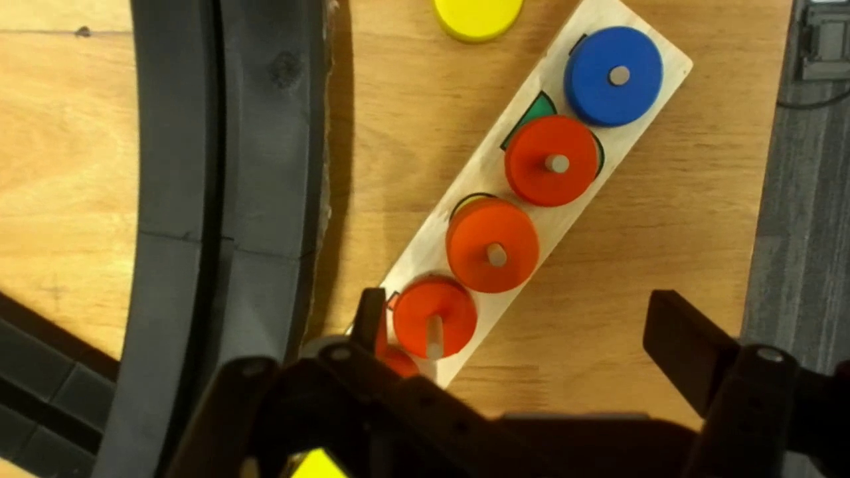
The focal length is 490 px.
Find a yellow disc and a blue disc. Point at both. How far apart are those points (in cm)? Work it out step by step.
Yellow disc: pixel (476, 20), depth ≈ 19.6 cm
Blue disc: pixel (609, 105), depth ≈ 19.2 cm
Difference across the image ≈ 6.3 cm
Depth difference = 19.6 - 19.2 = 0.4 cm
Total distance = √(difference across the image² + depth difference²) = √(6.3² + 0.4²) = 6.3 cm
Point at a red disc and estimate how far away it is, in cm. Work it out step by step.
Position in the image: (553, 137)
Opposite edges: (505, 161), (597, 161)
Size in the image = 597 - 505 = 92 px
True size ≈ 3.7 cm
Depth = focal length · true size / size in the image = 490 · 3.7 / 92 = 19.7 cm
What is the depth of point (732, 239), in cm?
23.1
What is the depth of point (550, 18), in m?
0.206
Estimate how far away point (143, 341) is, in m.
0.189
